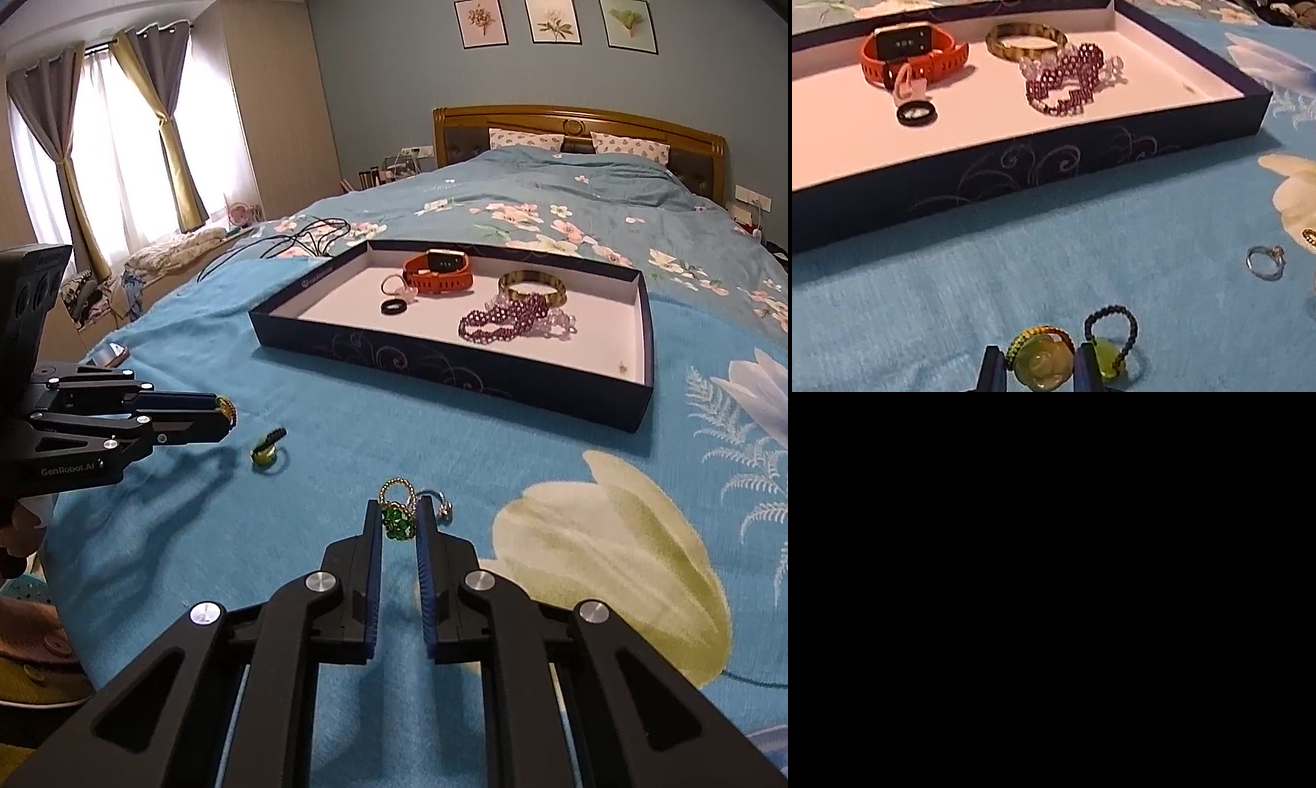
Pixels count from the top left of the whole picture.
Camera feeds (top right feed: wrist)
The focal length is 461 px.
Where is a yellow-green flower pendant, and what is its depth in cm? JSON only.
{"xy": [1043, 368], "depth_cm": 12.4}
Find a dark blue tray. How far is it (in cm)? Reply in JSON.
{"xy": [1002, 187], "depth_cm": 20.6}
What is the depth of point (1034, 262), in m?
0.184
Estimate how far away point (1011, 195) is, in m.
0.211
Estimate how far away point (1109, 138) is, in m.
0.214
